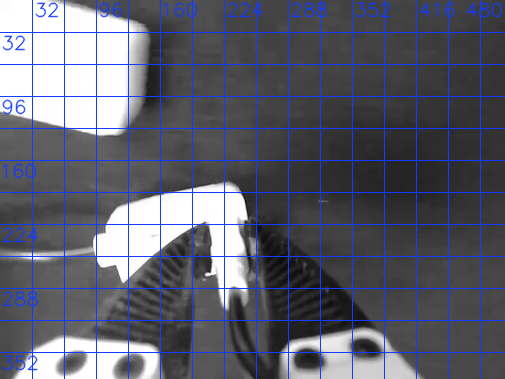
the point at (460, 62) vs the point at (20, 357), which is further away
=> The point at (20, 357) lies farther out.
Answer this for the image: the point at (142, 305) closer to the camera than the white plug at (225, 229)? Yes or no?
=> yes
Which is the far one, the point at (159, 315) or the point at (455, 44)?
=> The point at (455, 44), by depth.
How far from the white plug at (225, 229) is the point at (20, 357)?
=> 18.0 cm or so.
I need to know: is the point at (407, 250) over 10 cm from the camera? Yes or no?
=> yes
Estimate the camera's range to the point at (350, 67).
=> I'd estimate 12.3 cm.
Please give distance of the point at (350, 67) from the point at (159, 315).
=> ~9.8 cm
